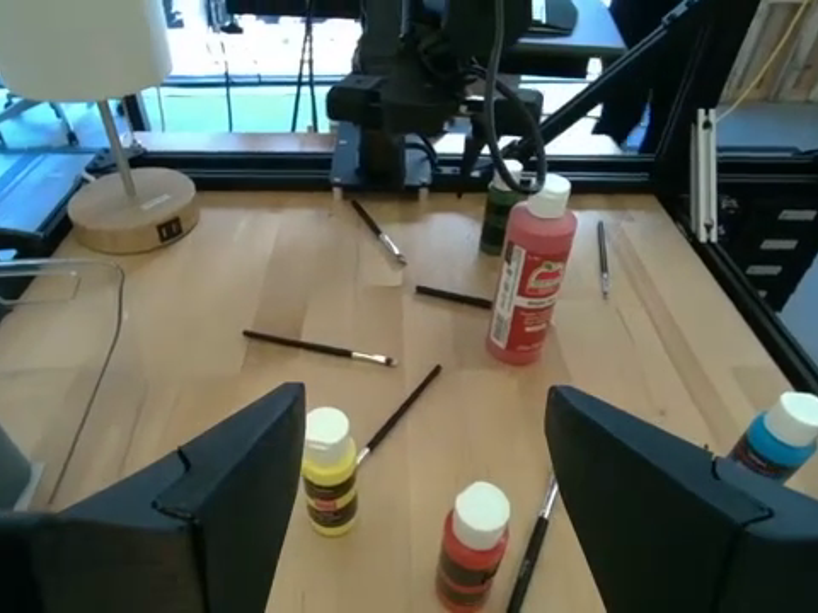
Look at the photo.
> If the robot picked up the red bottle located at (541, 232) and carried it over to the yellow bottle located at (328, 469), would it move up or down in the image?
Down
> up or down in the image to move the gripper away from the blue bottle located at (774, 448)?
Up
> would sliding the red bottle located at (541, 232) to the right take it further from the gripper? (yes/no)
Yes
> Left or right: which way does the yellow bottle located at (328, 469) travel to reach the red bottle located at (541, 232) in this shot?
Right
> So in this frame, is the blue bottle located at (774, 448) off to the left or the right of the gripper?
Right
